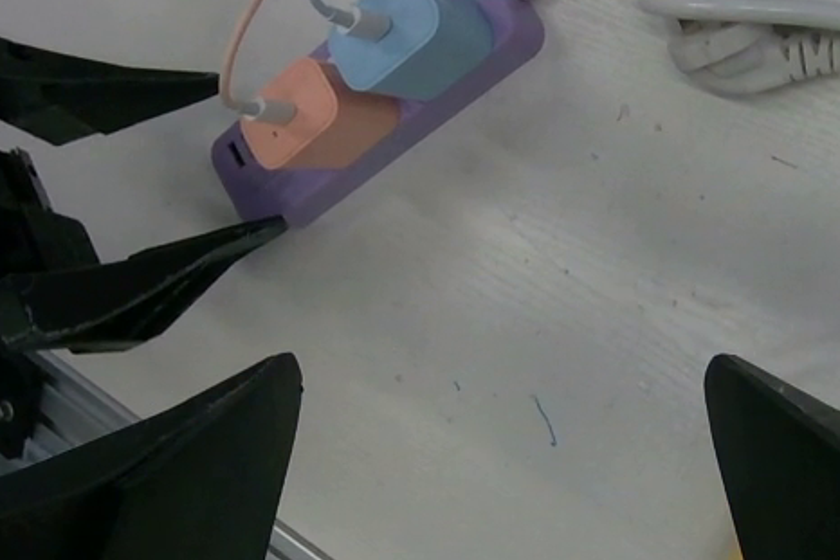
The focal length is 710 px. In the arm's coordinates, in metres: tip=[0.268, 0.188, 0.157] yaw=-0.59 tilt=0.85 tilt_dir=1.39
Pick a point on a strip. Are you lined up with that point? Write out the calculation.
Strip: pixel (503, 26)
Going straight down, the gripper lands at: (656, 293)
Gap right in the picture ≈ -0.053 m
Gap up in the picture ≈ 0.101 m
Picture right, in the arm's axes = (cos(yaw), sin(yaw)) = (cos(-0.59), sin(-0.59)) = (0.831, -0.556)
Picture up, in the arm's axes = (-sin(yaw), cos(yaw)) = (0.556, 0.831)
Move = gap right × picture right + gap up × picture up = -0.053 × (0.831, -0.556) + 0.101 × (0.556, 0.831) = (0.012, 0.113) m
Target = tip + move = (0.268, 0.188) + (0.012, 0.113) = (0.280, 0.301) m
Distance to move = √(0.012² + 0.113²) = 0.114 m
Lined up (within 0.02 m)? 0.114 ≥ 0.02, so no
